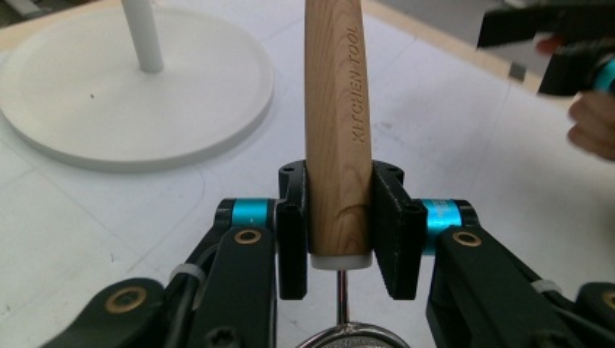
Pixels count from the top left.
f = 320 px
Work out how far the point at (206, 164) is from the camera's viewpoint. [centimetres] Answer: That's 22.9 cm.
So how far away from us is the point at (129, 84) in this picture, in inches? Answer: Looks like 9.8 in.
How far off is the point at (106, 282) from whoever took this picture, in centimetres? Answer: The camera is 17.1 cm from the point at (106, 282).
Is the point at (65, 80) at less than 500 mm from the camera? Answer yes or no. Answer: yes
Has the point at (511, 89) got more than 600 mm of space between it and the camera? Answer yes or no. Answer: no
